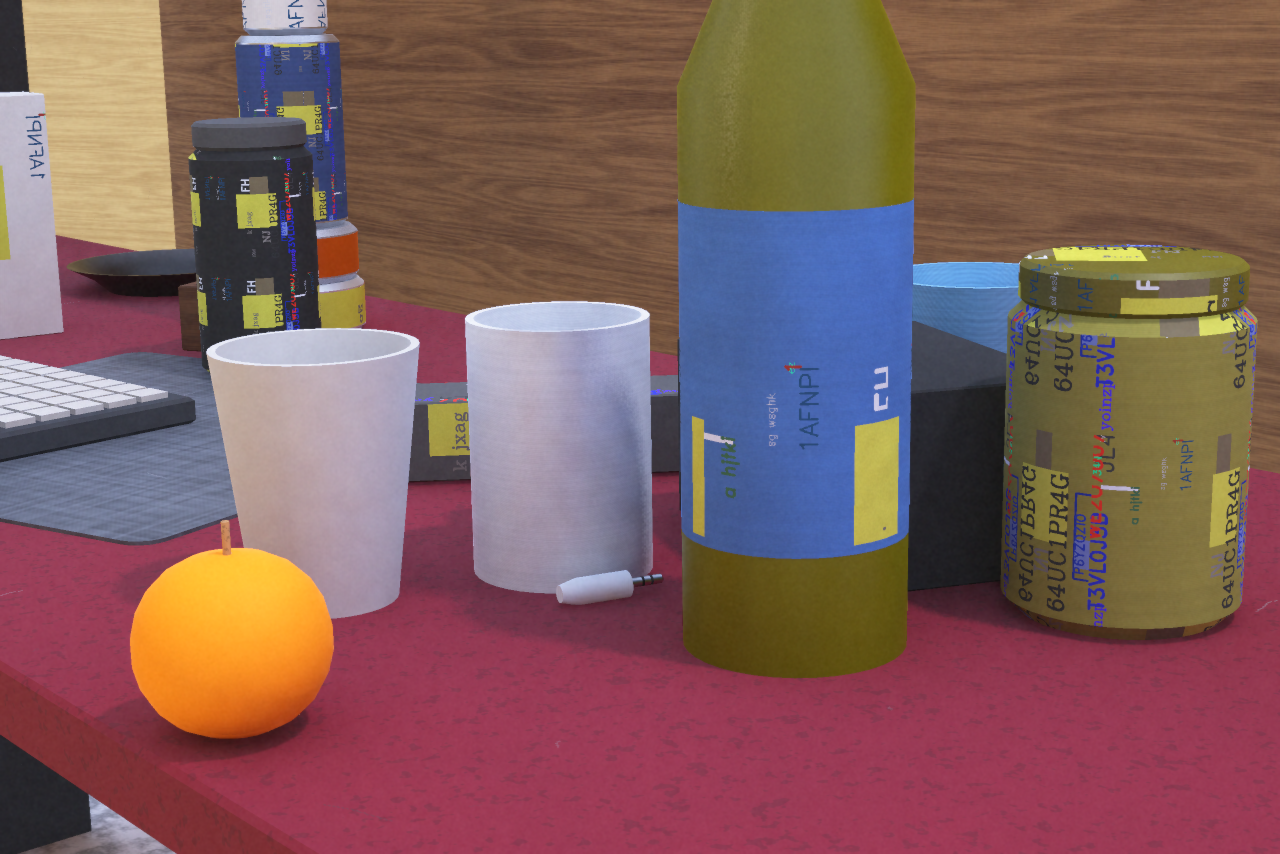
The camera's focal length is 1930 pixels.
For this image, determine the depth of point (416, 410).
A: 0.860 m
B: 0.477 m
A

From the camera's point of view, which is nearer: the jar at (253, 228) or the mug at (559, 442)?
A: the jar
B: the mug
B

Estimate depth: the plate at (140, 266).
A: 0.731 m
B: 1.515 m
B

What distance is point (351, 346) from the camera at?
A: 0.723 m
B: 0.441 m
C: 0.269 m
A

Is the cup at (322, 453) farther from the camera than point (211, 280)?
A: No
B: Yes
A

Depth of point (1150, 181) from the viewer?
A: 0.749 m
B: 1.085 m
C: 1.572 m
B

